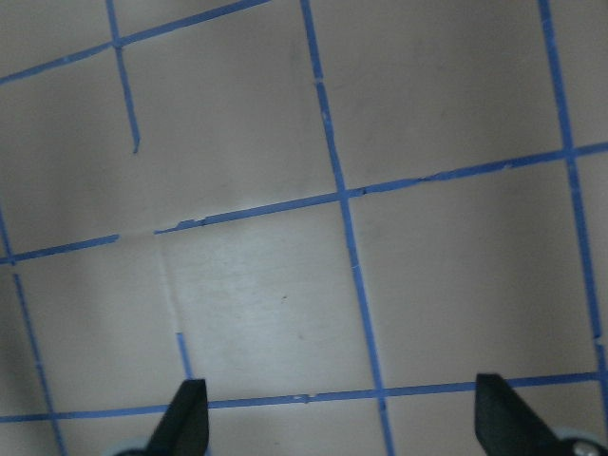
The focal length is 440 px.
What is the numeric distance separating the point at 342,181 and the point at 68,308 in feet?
1.385

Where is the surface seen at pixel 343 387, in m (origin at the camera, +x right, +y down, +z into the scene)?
(0.046, 0.194, 0.538)

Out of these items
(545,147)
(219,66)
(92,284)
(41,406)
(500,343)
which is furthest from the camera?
(41,406)

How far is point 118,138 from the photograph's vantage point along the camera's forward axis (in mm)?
568

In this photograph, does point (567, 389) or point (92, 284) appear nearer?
point (567, 389)

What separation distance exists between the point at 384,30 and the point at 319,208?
0.207 meters

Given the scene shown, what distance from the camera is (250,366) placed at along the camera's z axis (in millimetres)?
563

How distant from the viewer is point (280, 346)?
1.805 feet

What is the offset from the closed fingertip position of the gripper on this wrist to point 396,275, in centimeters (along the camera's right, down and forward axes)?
(9.2, -0.4, 34.7)

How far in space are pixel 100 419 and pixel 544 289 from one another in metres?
0.606

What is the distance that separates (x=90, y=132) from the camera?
0.576 meters

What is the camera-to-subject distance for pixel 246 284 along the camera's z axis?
551 mm

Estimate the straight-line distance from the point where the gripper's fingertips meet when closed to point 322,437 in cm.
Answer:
44.2

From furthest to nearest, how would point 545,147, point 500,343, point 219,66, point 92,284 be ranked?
point 92,284 → point 219,66 → point 500,343 → point 545,147

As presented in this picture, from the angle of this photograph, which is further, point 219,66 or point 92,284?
point 92,284

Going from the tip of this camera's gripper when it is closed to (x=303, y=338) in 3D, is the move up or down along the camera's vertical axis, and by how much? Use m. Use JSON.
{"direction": "down", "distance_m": 0.078}

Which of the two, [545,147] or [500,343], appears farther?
[500,343]

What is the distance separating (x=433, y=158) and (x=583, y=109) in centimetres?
15.3

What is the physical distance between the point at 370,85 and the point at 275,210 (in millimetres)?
180

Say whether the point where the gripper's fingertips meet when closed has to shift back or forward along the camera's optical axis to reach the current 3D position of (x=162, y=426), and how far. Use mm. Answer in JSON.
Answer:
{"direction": "back", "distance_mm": 44}

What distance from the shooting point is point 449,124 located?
475mm

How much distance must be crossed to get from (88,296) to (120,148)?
209mm

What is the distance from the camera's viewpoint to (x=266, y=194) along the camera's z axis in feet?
1.744

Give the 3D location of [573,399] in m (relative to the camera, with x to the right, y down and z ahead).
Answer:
(0.291, 0.187, 0.478)

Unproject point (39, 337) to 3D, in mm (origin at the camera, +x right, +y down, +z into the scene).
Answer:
(-384, 158, 634)

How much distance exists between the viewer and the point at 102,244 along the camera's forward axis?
0.592 m

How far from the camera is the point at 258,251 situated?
0.542 meters
